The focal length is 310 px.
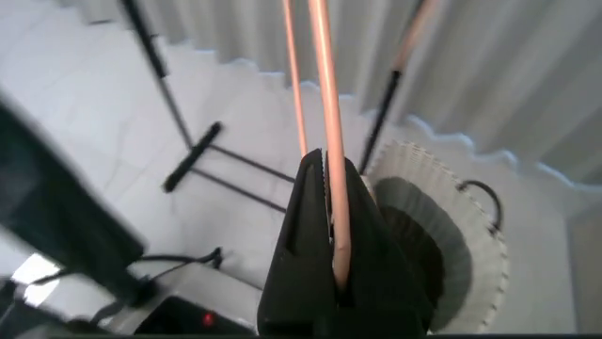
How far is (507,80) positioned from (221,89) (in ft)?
4.247

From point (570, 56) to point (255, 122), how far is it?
1.223 meters

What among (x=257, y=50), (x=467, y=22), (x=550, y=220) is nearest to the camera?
(x=467, y=22)

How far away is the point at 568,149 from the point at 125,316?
5.675ft

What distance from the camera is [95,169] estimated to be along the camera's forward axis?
1.324 metres

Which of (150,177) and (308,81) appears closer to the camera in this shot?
(150,177)

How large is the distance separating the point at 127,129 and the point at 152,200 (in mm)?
432

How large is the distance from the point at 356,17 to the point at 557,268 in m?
1.265

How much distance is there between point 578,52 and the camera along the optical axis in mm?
953

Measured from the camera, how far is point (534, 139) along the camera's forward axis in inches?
49.79

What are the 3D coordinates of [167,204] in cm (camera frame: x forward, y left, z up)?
(124.4, 53.1, -14.8)

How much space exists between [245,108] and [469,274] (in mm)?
1193

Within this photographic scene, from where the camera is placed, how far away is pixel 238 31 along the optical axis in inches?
62.83

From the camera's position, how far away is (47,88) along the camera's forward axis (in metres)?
1.586

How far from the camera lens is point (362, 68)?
4.584 feet

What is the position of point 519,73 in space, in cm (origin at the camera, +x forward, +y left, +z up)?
(109.7, -81.6, 34.7)

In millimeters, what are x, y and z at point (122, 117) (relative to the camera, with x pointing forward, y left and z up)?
(1495, 864, 254)

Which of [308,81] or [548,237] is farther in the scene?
[308,81]

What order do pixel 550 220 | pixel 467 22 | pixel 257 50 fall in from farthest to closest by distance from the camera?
pixel 257 50
pixel 550 220
pixel 467 22

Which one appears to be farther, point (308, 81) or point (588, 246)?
point (308, 81)

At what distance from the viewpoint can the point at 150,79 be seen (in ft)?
5.332

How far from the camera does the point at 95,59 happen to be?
170.8cm

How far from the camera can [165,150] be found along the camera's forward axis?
54.82 inches
